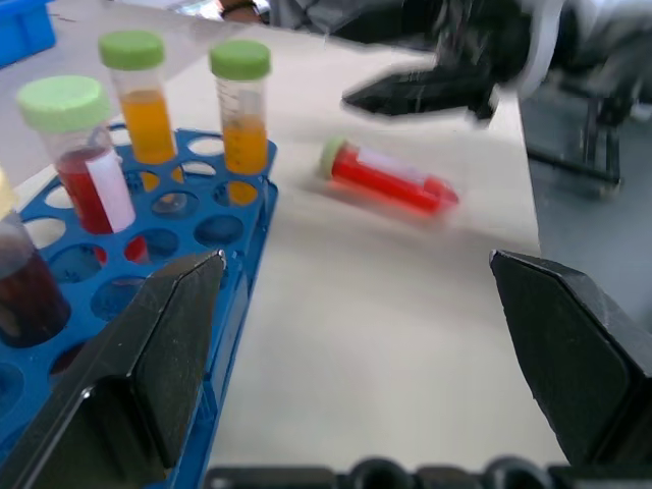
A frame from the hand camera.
Query: Give me the range from the camera to the point at (x=315, y=420). A rough figure will do. Don't use digits.
Result: Twenty centimetres
Query: What is the depth value of the point at (x=159, y=233)? A rough figure will do. Don't use digits.
Result: Twenty-one centimetres
Query: Determine whether the point at (x=53, y=286) is positioned farther from the camera than the point at (x=378, y=334).
Result: No
Query: How far does the point at (x=53, y=286) sit from the point at (x=159, y=233)? A rough figure will do. Don't use digits.
Result: Six centimetres
